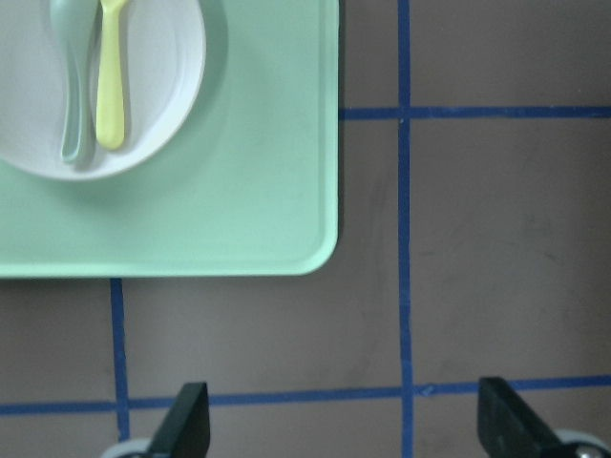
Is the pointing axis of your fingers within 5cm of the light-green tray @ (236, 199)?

no

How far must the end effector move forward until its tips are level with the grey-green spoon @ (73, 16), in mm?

about 190mm

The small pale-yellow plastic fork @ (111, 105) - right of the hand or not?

no

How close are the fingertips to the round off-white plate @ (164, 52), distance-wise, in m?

about 0.297m

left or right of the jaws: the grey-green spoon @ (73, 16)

left

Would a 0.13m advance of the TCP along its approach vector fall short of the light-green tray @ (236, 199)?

yes

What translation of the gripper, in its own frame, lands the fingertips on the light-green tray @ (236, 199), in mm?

left by 72mm, up by 61mm, forward by 209mm

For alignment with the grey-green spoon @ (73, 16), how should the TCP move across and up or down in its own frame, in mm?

left by 190mm, up by 199mm

